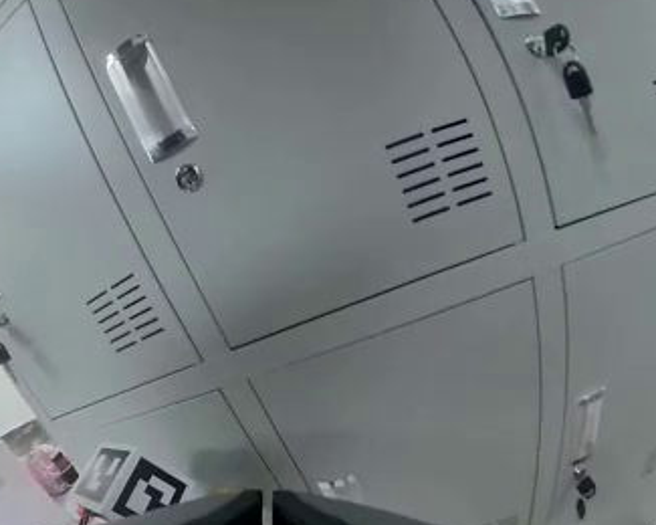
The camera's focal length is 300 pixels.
Now find how far the spot at pixel <134, 293> is from the spot at pixel <430, 360>. I need it in centimeters. Answer: 26.9 cm.
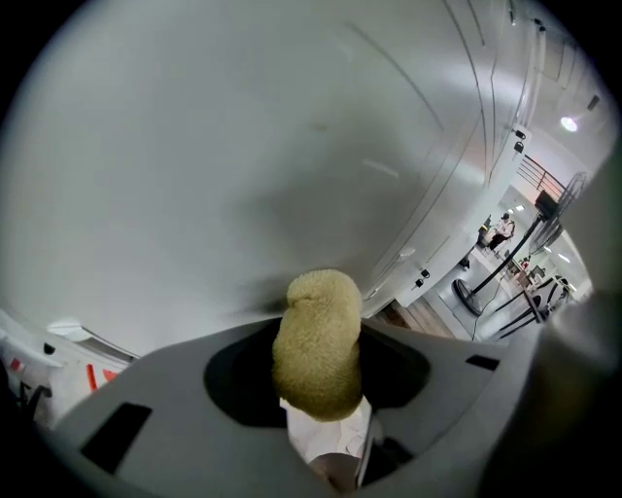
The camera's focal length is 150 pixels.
Now find how far the spot at pixel <265, 298> is from the spot at pixel <327, 337>. I need it in centimeters. Answer: 3.9 cm.
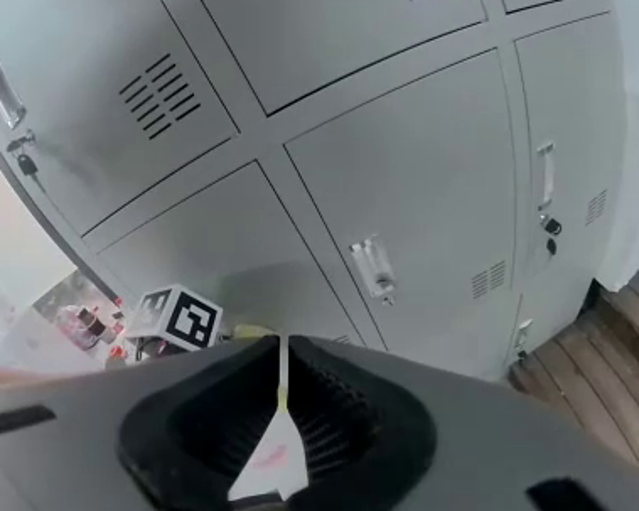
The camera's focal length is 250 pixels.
Now find how far the spot at pixel <194, 24> is from the spot at pixel <289, 179>. I need it in centimeters. Answer: 17.7 cm.
